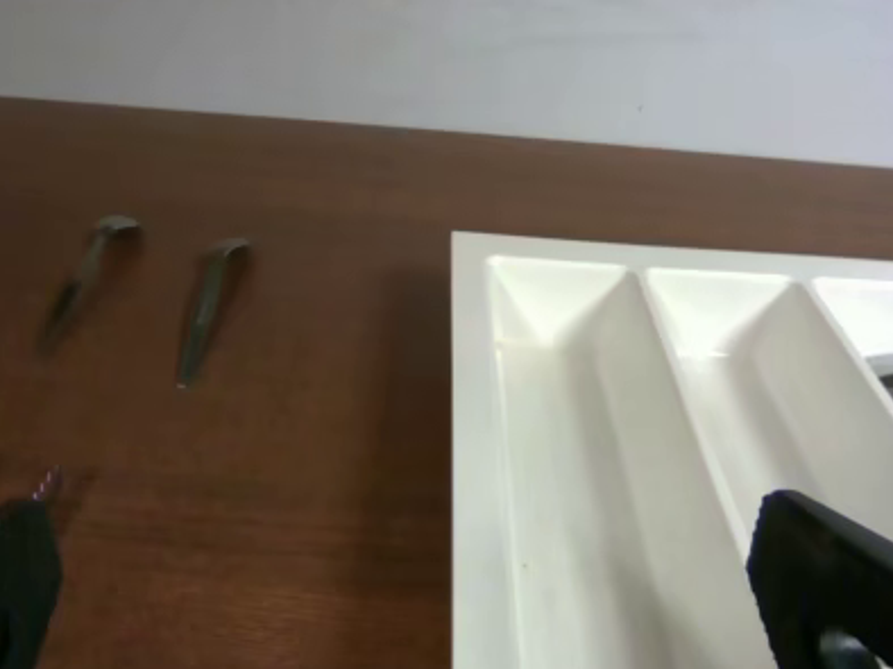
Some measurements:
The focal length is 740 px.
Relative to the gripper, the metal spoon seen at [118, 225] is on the left.
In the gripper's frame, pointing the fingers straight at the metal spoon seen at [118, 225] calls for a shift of 18.1cm left and 10.0cm down.
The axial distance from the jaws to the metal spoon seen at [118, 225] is 35.2cm.
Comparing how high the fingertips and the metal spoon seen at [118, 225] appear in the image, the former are lower.
